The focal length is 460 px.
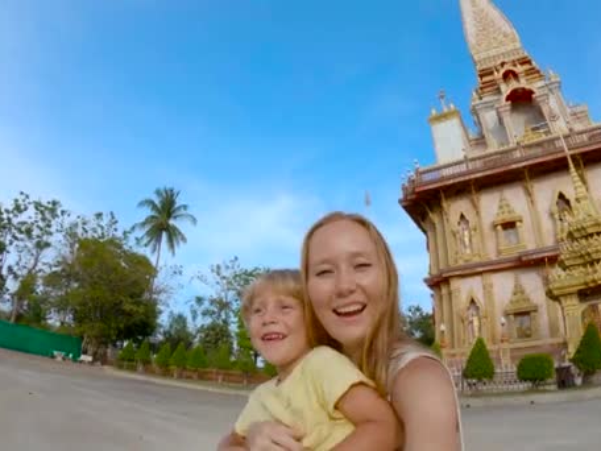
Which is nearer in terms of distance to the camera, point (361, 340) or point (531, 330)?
point (361, 340)

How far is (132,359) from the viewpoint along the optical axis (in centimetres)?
2480

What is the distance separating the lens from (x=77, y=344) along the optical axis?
104 feet

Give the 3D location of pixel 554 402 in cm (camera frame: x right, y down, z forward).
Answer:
(573, 401, 1055)

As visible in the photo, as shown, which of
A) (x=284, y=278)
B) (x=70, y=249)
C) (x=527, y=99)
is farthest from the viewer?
(x=70, y=249)

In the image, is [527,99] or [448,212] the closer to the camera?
[448,212]

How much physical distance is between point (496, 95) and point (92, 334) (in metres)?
27.9

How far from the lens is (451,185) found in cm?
2211

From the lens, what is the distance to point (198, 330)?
3817 centimetres

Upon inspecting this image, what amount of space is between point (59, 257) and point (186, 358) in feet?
54.0

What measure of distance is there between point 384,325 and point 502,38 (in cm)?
3151

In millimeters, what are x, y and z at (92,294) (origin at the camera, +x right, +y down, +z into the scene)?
(-12265, 4091, 27070)

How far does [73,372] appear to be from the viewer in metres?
16.3

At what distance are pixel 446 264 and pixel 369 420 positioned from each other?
2210cm

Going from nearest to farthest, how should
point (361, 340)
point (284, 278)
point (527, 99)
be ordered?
point (361, 340) → point (284, 278) → point (527, 99)

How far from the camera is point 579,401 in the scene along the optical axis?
1014cm

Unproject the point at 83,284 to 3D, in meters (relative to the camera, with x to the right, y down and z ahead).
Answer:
(-13.60, 3.68, 28.73)

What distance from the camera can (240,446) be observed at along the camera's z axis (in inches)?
67.1

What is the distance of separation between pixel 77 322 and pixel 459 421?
103ft

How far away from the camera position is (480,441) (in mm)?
5561

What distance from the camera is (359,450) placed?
46.5 inches

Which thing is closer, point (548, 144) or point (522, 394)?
point (522, 394)

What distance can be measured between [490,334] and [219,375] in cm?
1196
